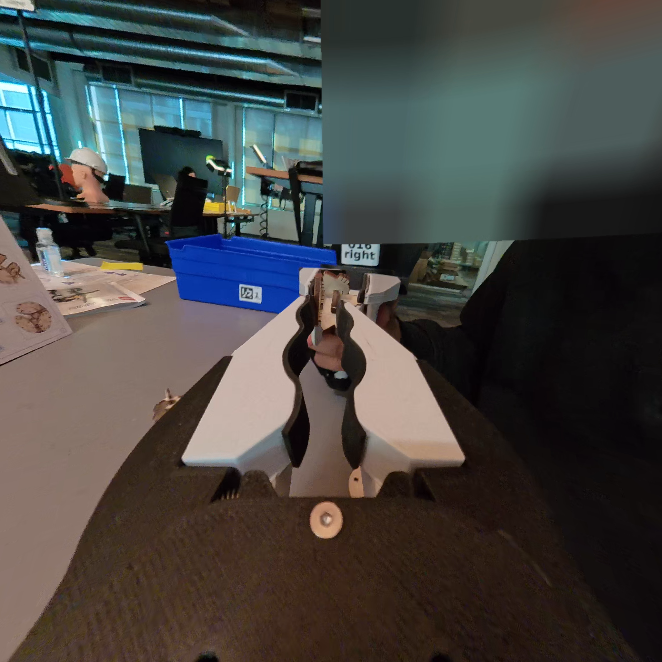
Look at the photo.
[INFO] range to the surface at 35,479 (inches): 7.1
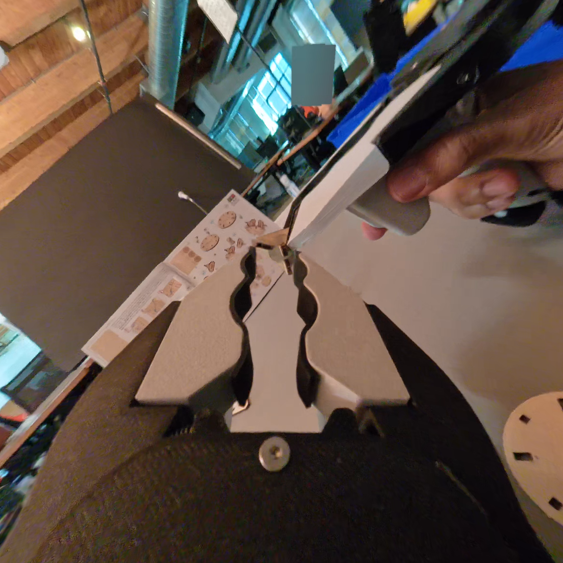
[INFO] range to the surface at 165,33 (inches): 124.1
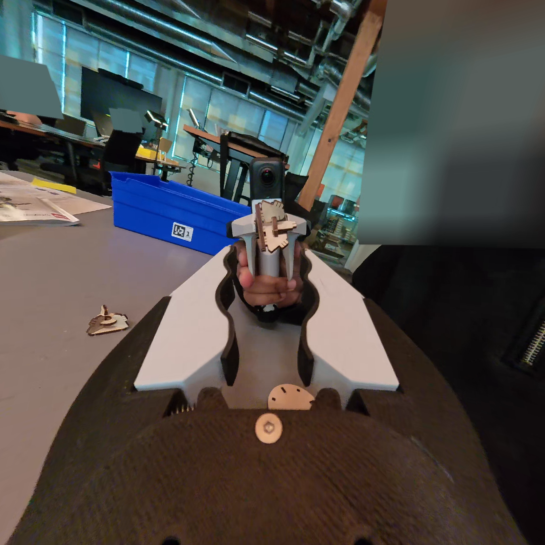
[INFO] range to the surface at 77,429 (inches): 2.1
